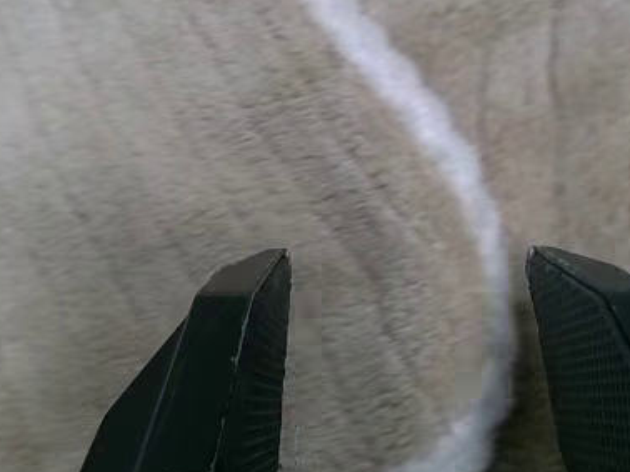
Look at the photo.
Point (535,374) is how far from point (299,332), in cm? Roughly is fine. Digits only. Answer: 4
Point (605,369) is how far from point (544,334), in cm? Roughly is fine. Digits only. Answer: 2
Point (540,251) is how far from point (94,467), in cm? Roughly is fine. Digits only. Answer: 7
